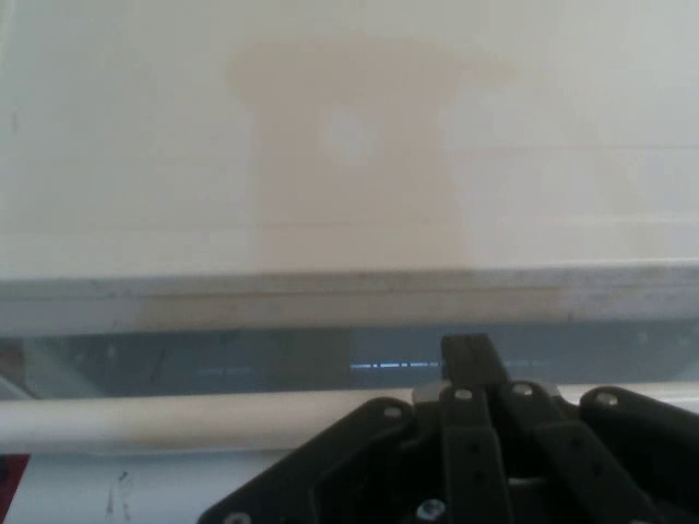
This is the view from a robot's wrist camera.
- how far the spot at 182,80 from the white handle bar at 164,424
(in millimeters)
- 148 mm
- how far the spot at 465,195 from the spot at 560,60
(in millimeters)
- 88 mm
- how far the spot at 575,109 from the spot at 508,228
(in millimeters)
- 70 mm
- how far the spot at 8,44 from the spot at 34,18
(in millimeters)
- 18 mm
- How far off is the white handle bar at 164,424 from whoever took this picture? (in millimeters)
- 241 mm
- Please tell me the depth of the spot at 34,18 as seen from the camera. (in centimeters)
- 30.4 cm
